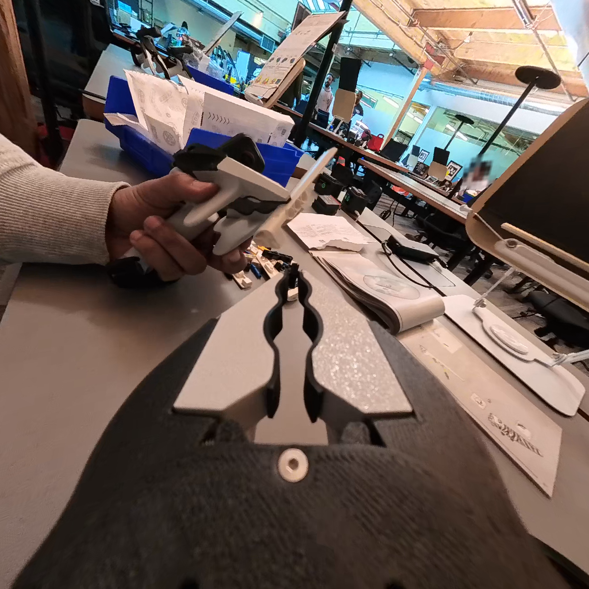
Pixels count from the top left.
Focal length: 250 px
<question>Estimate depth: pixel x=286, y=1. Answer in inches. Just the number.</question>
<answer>190.1</answer>
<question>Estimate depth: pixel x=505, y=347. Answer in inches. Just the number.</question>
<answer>15.5</answer>
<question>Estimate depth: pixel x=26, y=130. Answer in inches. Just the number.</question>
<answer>49.7</answer>
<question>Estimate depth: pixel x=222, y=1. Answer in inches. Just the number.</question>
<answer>188.5</answer>
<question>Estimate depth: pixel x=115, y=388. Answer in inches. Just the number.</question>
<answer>6.2</answer>
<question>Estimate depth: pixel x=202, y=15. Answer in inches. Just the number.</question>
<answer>190.6</answer>
